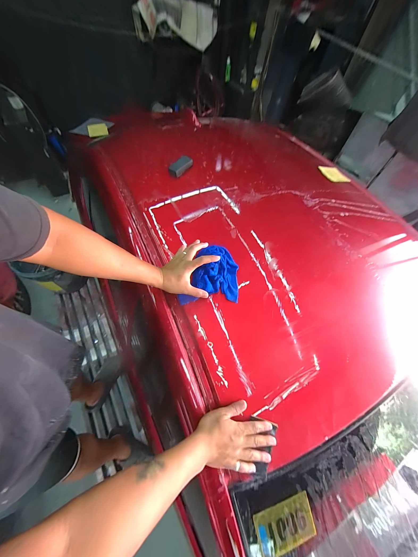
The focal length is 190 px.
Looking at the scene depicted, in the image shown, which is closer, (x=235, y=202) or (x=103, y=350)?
(x=235, y=202)

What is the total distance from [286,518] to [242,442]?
0.22 meters

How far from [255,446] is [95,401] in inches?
38.74

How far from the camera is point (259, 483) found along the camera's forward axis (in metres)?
0.43

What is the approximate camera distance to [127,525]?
25.0cm

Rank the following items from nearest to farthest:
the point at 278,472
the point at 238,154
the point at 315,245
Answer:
1. the point at 278,472
2. the point at 315,245
3. the point at 238,154

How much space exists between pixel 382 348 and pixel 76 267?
848mm

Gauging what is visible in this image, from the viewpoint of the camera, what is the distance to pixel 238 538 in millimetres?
430

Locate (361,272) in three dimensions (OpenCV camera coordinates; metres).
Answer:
(0.532, -0.021, 0.664)

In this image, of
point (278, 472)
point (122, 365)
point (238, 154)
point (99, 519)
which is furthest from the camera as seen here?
point (238, 154)

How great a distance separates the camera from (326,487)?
0.46 metres

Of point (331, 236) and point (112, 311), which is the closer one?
point (331, 236)

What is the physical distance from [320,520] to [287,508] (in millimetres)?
89

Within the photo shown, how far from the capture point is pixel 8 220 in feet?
0.83

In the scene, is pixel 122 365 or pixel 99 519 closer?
pixel 99 519

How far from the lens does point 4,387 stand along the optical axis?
0.28 m

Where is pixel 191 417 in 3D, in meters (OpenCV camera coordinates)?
(-0.044, 0.354, 0.485)

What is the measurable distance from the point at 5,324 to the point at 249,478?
58.1 cm

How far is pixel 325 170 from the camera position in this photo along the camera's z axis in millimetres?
929

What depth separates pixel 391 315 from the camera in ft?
2.10

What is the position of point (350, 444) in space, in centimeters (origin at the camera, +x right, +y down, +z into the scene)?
(36.3, 42.7, 48.9)

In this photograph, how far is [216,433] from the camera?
0.40 m

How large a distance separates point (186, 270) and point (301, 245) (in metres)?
0.43
